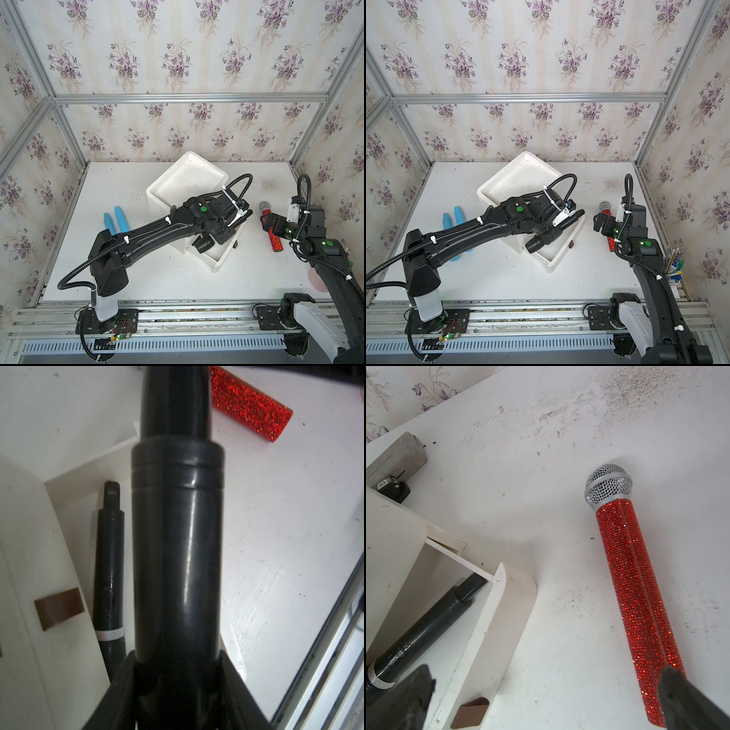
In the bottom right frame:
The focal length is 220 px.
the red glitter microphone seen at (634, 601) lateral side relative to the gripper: Right
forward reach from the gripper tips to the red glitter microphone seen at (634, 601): 10 cm
